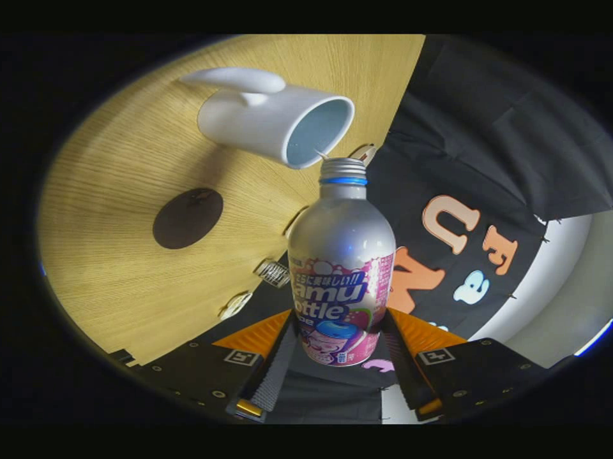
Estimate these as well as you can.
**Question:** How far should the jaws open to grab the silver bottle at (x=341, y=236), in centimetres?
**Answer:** 5.7 cm.

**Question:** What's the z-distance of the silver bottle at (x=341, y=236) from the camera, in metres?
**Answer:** 0.100 m.

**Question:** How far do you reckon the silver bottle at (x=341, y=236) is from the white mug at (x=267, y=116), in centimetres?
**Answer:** 9.2 cm.

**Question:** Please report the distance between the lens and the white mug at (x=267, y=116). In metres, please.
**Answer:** 0.099 m.

